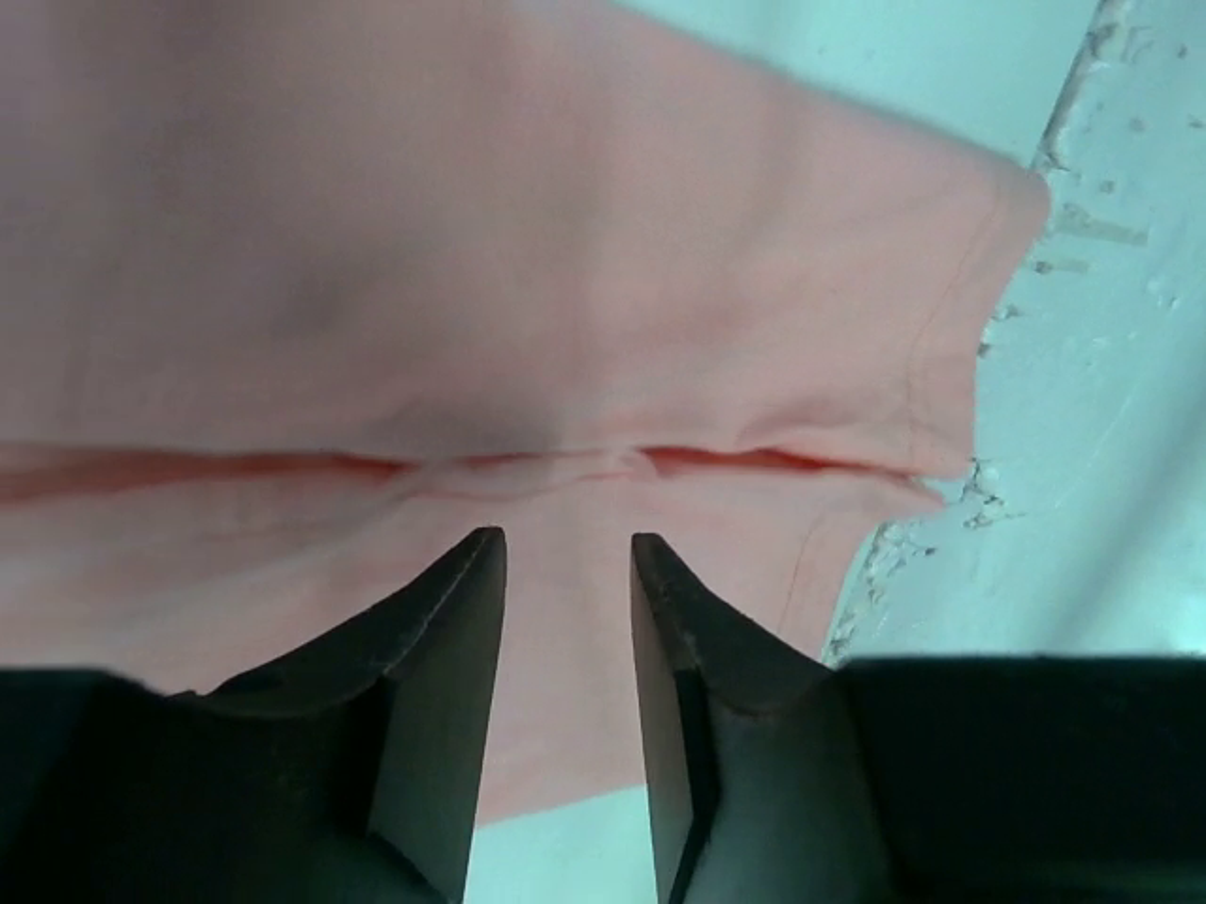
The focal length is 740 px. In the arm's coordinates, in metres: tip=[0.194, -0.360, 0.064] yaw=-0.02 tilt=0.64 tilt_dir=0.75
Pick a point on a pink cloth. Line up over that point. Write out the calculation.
Pink cloth: pixel (374, 277)
Spot straight below the gripper: (518, 492)
Gap right in the image ~ -0.027 m
Gap up in the image ~ 0.052 m
Image right, in the arm's axes = (cos(yaw), sin(yaw)) = (cos(-0.02), sin(-0.02)) = (1.000, -0.020)
Image up, in the arm's axes = (-sin(yaw), cos(yaw)) = (0.020, 1.000)
Move = gap right * image right + gap up * image up = -0.027 * (1.000, -0.020) + 0.052 * (0.020, 1.000) = (-0.026, 0.053) m
Target = tip + move = (0.194, -0.360) + (-0.026, 0.053) = (0.168, -0.307) m
Length of the move = sqrt((-0.026)**2 + 0.053**2) = 0.059 m
Lined up to begin with (within 0.02 m)? 0.059 >= 0.02, so no
